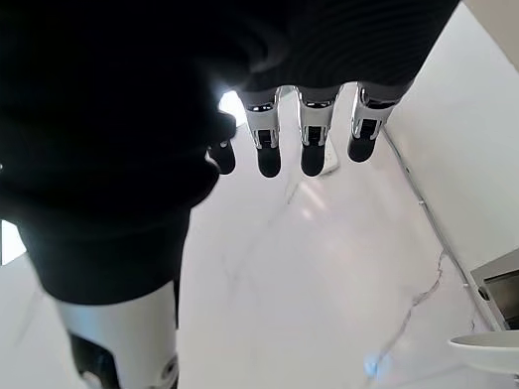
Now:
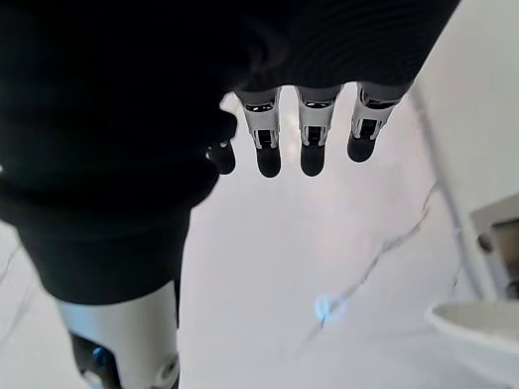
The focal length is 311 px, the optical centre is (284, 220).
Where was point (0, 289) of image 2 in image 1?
hidden
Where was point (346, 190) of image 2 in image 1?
[374, 259]
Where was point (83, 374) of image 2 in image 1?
on the gripper
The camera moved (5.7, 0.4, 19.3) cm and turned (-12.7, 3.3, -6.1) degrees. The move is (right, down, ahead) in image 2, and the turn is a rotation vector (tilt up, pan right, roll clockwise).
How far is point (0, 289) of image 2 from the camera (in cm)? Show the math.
In image 1: hidden, so can't triangulate
Estimated depth ≈ 75.2 cm
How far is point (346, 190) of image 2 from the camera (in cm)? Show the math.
In image 1: (374, 259)
Lens distortion: small
With the camera's turn undone = (374, 259) rotated by (12.7, -3.3, 6.1) degrees = (353, 198)
Parallax in y = 198 - 190 = 8 px, too small to triangulate
Estimated depth ≈ 61.6 cm
